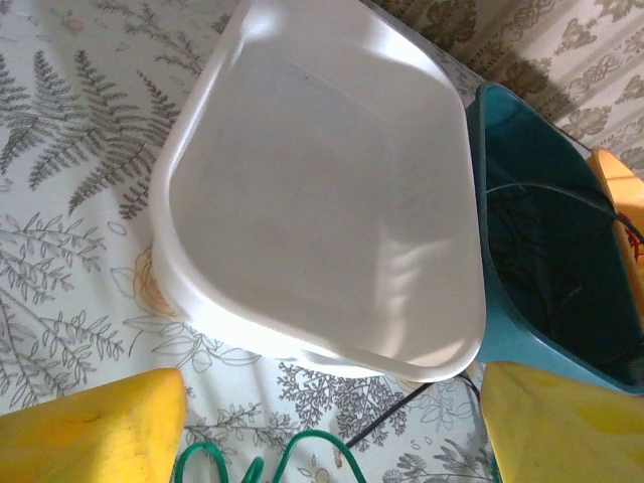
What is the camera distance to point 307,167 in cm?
26.3

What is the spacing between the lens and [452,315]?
201mm

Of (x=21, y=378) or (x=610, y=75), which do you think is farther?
(x=610, y=75)

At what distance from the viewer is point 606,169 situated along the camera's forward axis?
1.411 ft

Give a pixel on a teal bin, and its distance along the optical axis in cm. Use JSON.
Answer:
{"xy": [544, 261], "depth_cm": 36.0}

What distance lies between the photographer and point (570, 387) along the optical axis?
75 millimetres

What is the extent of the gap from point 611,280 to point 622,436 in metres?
0.306

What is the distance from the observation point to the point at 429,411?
0.758ft

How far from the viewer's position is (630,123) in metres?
0.581

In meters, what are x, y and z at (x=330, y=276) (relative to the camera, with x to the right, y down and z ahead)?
(0.003, 0.020, 0.234)

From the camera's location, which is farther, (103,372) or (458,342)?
(458,342)

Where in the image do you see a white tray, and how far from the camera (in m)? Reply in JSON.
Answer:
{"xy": [301, 200], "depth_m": 0.248}

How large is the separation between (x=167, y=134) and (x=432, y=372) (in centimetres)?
18.5

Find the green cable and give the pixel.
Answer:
(316, 435)

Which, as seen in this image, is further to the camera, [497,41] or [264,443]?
[497,41]

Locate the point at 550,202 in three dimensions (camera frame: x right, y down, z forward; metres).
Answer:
(0.227, -0.040, 0.391)

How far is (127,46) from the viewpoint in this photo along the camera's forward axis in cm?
23.2

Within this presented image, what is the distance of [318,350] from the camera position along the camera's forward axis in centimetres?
13.8

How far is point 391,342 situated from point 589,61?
503mm

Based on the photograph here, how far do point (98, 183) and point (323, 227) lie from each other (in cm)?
12.5
